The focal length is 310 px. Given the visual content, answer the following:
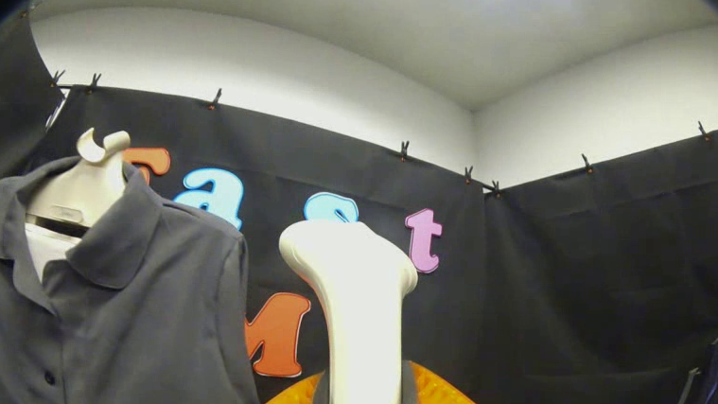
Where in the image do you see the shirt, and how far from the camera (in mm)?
(122, 344), 198 mm

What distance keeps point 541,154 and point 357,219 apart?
4.830 ft

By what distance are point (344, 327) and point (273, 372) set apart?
935mm

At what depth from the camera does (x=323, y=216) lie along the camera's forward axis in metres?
1.114

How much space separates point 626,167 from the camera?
3.056 ft

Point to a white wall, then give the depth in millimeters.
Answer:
(282, 70), 1910 millimeters

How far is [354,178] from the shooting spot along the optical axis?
124.9 centimetres

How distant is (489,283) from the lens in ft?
4.405

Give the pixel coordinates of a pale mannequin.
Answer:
[84,184]

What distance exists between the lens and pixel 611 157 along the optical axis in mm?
1321

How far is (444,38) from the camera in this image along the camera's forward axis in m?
1.943

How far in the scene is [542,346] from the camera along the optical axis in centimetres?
98.3

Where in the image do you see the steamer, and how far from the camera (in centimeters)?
(359,363), 10.5 centimeters

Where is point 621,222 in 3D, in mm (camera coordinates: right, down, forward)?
(1026, 45, 891)

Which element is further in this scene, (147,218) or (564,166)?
(564,166)

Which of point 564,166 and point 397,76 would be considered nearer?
point 564,166

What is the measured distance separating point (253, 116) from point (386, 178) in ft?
2.063

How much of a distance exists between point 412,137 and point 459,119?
27.32 inches

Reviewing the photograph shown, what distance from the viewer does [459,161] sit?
7.742 ft

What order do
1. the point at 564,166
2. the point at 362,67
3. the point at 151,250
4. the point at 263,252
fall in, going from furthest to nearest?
the point at 362,67
the point at 564,166
the point at 263,252
the point at 151,250

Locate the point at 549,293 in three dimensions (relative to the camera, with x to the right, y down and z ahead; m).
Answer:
(0.800, 0.415, 1.070)
